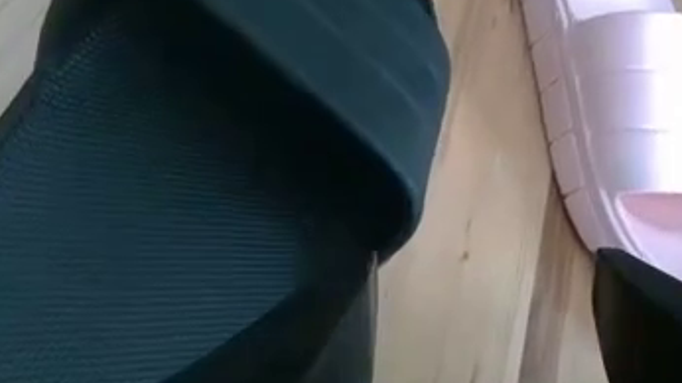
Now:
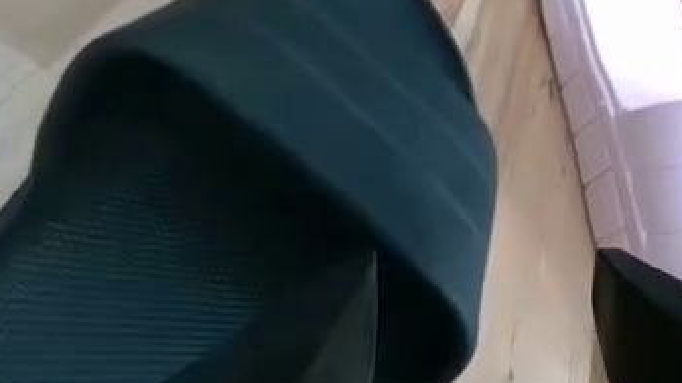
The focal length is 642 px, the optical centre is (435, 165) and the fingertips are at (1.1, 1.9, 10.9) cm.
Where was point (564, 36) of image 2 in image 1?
out of view
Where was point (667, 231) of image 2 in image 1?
[610, 131]
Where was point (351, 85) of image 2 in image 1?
out of view
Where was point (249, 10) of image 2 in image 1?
out of view
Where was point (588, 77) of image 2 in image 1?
out of view
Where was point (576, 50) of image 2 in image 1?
out of view
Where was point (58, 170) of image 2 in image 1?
[59, 70]
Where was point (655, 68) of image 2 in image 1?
out of view
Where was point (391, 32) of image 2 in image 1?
out of view
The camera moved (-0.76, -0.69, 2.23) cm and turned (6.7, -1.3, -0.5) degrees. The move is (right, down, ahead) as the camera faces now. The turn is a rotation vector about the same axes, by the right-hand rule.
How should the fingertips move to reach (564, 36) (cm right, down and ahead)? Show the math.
Match in image 1: out of view, so can't triangulate
Depth ≈ 28.1 cm
Right of the camera = (x − centre x) × depth ÷ focal length = (564 − 435) × 28.1 ÷ 642 = 5.6 cm
Down from the camera = (y − centre y) × depth ÷ focal length = (36 − 165) × 28.1 ÷ 642 = -5.6 cm
Offset = (right, down, depth) − fingertips = (5.6, -5.6, 28.1) − (1.1, 1.9, 10.9) = (4.5, -7.5, 17.2) cm
If I closed now, would that point be between the fingertips? no
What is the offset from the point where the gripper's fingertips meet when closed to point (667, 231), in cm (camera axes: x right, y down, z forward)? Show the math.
Match in image 1: (610, 131)
Lens distortion: small
Corrected for the turn = (610, 131) rotated by (-6.7, 1.3, 0.5) degrees = (626, 208)
Parallax in x = 626 − 667 = -41 px
Pixels from centre = 626 − 435 = 191 px
Depth = (focal length × move right − pixels from centre × move ahead) ÷ parallax = (642 × (-0.76) − 191 × 2.23) ÷ (-41) = (-487.92 − 425.93) ÷ (-41) = -913.85 ÷ (-41) = 22.3 cm
Right of the camera = (x − centre x) × depth ÷ focal length = (667 − 435) × 22.3 ÷ 642 = 8.1 cm
Down from the camera = (y − centre y) × depth ÷ focal length = (231 − 165) × 22.3 ÷ 642 = 2.3 cm
Offset = (right, down, depth) − fingertips = (8.1, 2.3, 22.3) − (1.1, 1.9, 10.9) = (7.0, 0.4, 11.4) cm
If I closed now, would that point be between the fingertips? no
